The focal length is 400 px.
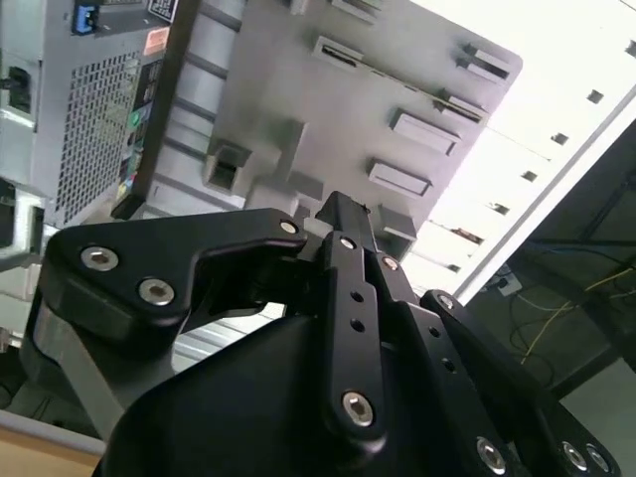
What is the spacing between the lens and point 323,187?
359 mm

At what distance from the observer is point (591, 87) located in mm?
322

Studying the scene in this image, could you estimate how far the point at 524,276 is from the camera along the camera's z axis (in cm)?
136.1

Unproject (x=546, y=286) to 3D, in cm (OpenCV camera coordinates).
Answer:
(80.6, 18.0, 137.2)

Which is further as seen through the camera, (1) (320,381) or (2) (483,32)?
(2) (483,32)

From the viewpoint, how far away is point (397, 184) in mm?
355

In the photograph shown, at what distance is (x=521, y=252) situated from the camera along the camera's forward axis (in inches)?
50.99

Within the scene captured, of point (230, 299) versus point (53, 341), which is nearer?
point (53, 341)

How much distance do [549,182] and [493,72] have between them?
133 millimetres

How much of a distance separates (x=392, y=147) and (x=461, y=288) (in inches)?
7.45

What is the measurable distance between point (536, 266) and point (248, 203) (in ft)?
4.44

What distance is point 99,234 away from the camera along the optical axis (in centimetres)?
8.0

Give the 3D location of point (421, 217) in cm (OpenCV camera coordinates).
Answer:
(10.2, -1.8, 38.2)

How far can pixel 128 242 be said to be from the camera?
3.22 inches

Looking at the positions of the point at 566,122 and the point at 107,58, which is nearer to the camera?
the point at 107,58

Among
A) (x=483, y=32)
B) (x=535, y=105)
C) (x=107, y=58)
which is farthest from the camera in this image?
(x=535, y=105)

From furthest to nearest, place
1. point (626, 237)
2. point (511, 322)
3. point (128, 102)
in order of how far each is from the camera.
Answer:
point (511, 322), point (626, 237), point (128, 102)

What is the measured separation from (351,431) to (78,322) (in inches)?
2.08

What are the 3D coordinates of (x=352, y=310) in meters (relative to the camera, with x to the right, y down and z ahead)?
(0.008, 0.017, 0.091)

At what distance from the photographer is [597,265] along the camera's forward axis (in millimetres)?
1314

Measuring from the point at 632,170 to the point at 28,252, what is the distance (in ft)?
4.62

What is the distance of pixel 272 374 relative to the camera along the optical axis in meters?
0.07

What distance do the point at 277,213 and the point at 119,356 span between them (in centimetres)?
6.5
